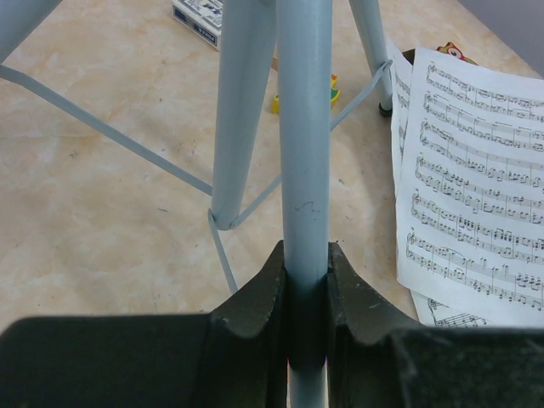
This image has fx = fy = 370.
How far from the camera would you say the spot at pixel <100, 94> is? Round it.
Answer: approximately 34 centimeters
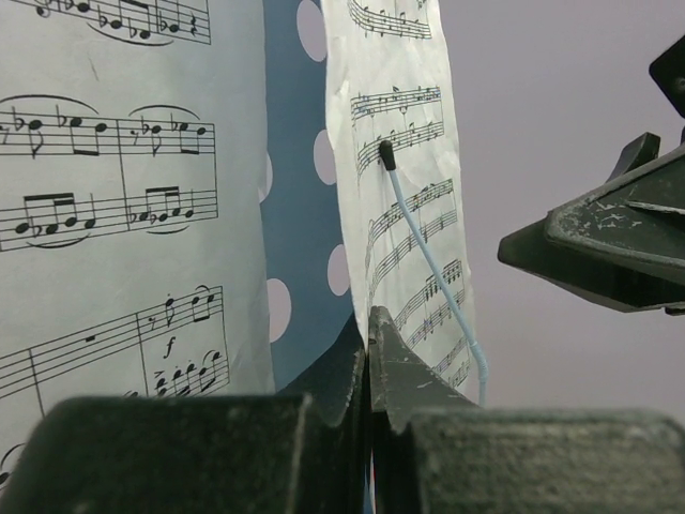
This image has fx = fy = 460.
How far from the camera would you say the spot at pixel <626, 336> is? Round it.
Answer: approximately 54 centimeters
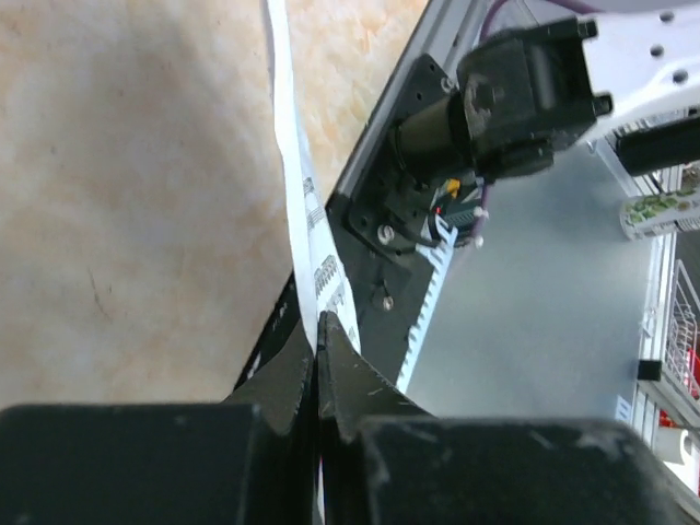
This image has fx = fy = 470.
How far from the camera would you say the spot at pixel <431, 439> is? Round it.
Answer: approximately 3 centimeters
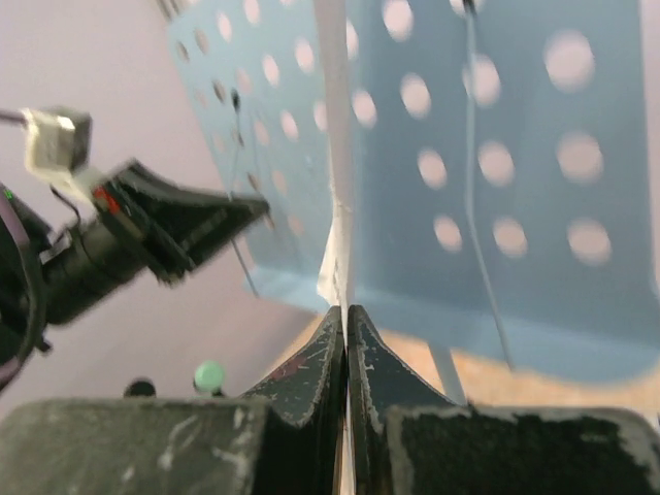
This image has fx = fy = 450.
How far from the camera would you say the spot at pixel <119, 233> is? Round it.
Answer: approximately 36 centimeters
